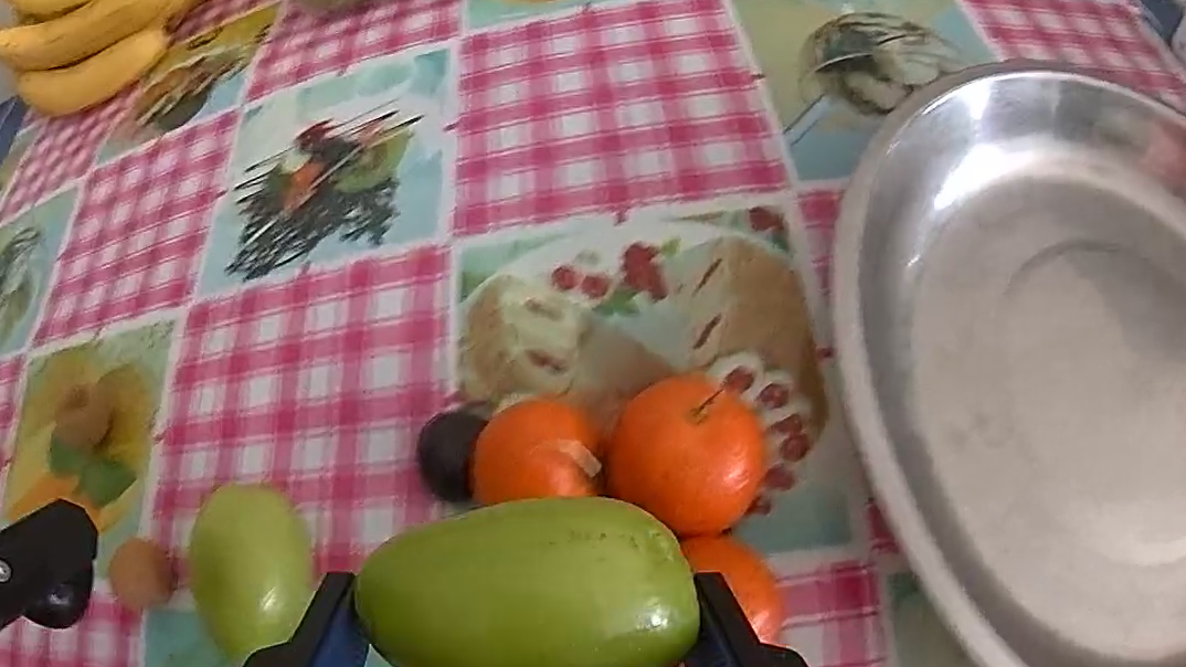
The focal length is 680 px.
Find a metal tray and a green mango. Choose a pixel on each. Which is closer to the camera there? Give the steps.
Metal tray: pixel (1051, 270), depth: about 17.1 cm
Green mango: pixel (554, 603), depth: about 9.7 cm
Compare the depths: 9.7 < 17.1
Answer: green mango
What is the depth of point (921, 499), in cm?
15.2
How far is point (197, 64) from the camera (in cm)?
35.3
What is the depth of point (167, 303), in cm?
26.8
